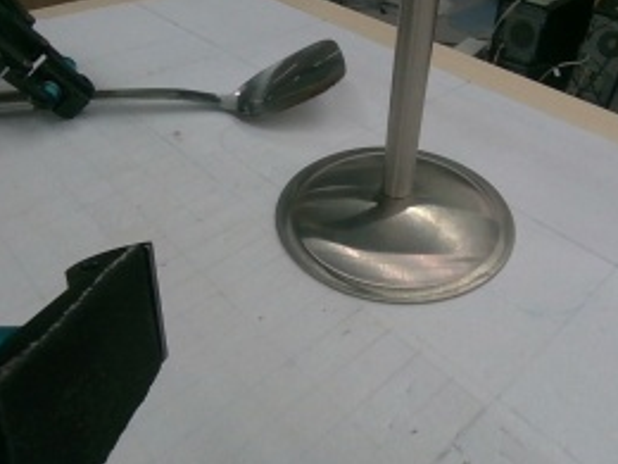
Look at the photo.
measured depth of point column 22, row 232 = 32 cm.
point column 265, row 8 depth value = 61 cm.
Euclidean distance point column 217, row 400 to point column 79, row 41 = 45 cm.
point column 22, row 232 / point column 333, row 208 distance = 19 cm.
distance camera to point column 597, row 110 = 43 cm.
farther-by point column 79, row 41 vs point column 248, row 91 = 13 cm.
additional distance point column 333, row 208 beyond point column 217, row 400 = 9 cm.
